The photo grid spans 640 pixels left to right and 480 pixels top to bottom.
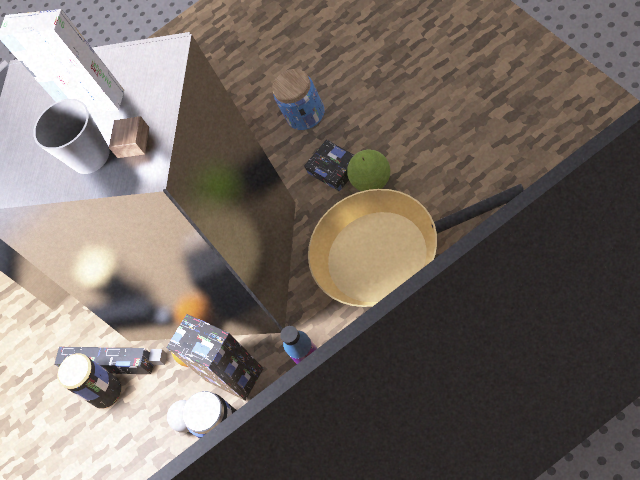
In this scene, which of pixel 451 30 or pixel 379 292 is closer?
pixel 379 292

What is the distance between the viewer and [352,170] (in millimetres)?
1690

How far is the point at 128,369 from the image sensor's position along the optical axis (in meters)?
1.67

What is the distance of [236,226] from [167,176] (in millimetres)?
249

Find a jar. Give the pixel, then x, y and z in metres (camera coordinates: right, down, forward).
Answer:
(298, 99), at (-0.042, -0.276, 1.769)

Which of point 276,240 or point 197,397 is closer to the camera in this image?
point 197,397

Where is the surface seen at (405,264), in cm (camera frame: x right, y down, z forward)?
(15.5, 4.4, 163.6)

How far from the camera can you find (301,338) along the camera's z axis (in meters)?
1.51

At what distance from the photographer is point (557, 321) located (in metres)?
1.46

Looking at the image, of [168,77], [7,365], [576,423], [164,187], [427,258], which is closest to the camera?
[164,187]

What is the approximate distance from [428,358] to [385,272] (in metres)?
0.39

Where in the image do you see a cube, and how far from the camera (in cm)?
[157,357], 167.2 cm

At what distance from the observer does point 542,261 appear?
1263 mm

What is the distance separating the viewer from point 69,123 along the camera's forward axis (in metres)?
1.27

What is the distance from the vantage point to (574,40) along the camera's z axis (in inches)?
102.45

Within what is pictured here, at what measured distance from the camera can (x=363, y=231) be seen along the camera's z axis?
1694 mm

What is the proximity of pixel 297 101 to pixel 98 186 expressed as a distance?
0.61 metres

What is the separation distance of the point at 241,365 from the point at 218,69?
754mm

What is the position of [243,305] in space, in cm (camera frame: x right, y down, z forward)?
(-13.1, 11.3, 154.8)
